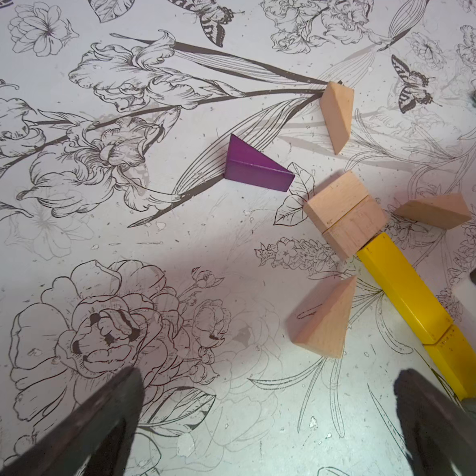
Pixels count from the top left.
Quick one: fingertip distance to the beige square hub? 17.8 centimetres
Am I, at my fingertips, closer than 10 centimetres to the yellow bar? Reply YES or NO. NO
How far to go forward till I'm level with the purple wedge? 16.0 centimetres
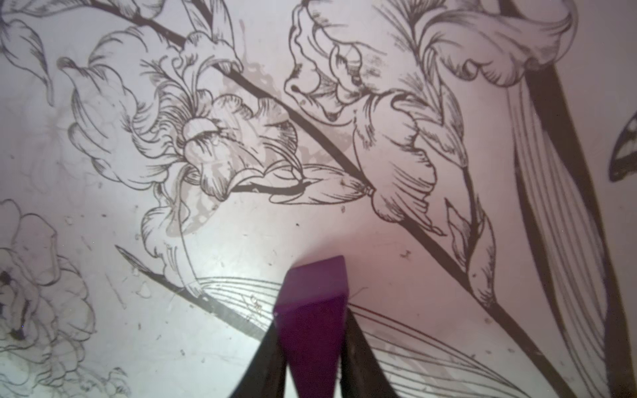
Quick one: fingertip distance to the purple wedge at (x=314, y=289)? 2.7 centimetres
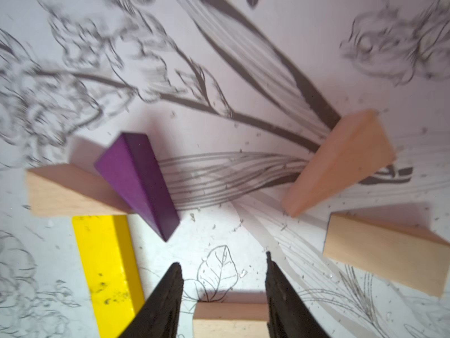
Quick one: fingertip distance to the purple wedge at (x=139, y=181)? 6.5 centimetres
